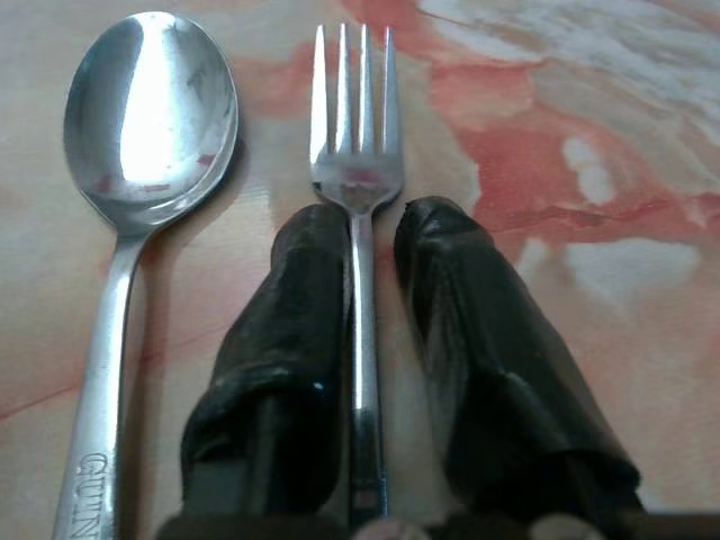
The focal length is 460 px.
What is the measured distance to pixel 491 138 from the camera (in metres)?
0.127

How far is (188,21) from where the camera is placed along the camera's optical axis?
113 mm

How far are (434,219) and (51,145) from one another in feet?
0.317

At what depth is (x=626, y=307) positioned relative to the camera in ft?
0.331

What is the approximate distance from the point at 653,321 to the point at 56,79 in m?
0.165

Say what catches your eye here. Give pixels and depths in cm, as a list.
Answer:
- spoon (146, 124): 10.5 cm
- fork (354, 168): 11.3 cm

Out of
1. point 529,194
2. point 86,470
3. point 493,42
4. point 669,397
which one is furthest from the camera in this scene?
point 493,42

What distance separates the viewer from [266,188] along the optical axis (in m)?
0.110

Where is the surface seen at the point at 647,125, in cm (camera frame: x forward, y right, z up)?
(13.6, 8.6, 4.2)

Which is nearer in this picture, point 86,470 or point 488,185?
point 86,470

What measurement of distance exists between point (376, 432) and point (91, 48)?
4.32 inches

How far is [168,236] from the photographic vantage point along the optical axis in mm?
101

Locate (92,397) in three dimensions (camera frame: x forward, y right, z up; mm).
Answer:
(76, -45, -22)

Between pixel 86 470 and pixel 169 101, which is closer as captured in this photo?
pixel 86 470

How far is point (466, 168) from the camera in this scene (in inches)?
4.72

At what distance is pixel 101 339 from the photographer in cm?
8.2

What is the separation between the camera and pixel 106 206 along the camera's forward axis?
98mm

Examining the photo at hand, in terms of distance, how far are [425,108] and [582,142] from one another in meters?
0.046
